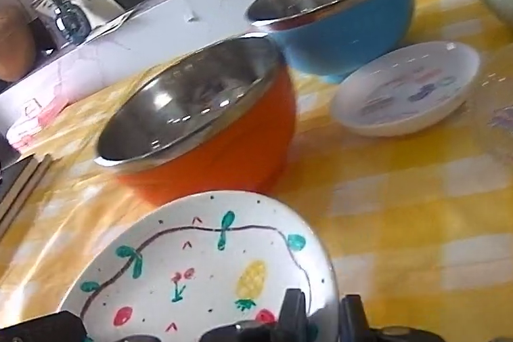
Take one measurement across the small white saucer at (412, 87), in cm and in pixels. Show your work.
Real size ≈ 9.4 cm
Edges: (335, 120), (479, 60)
Size in pixels = √((479 - 335)² + (120 - 60)²) = 156 px
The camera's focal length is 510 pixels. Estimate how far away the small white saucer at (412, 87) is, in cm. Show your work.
Distance = focal length × real size / size in pixels = 510 × 9.4 / 156 = 30.7 cm
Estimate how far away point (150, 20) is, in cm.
162.8
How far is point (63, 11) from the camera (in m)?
1.726
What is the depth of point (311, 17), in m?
0.296
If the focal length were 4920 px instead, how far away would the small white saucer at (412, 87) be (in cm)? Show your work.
Distance = focal length × real size / size in pixels = 4920 × 9.4 / 156 = 296.5 cm
